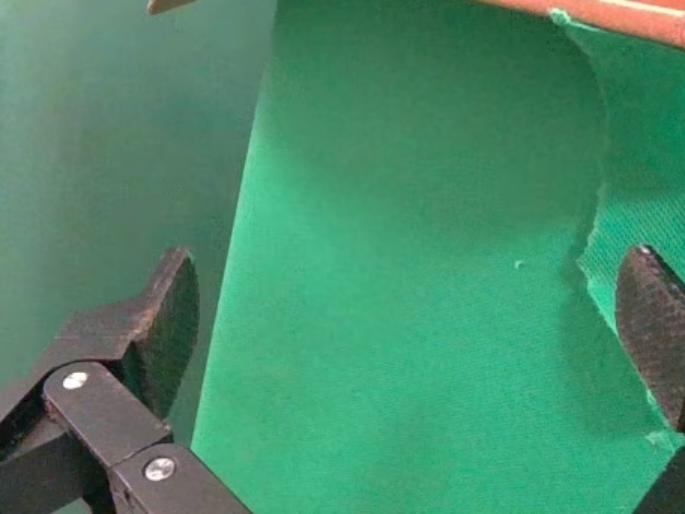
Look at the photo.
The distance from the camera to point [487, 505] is 26.7 centimeters.
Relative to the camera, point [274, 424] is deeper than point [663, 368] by 20.7 centimeters.
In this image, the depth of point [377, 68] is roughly 25.4 centimeters.
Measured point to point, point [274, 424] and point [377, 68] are 18.7 centimeters apart.
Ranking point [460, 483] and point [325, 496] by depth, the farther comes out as point [325, 496].
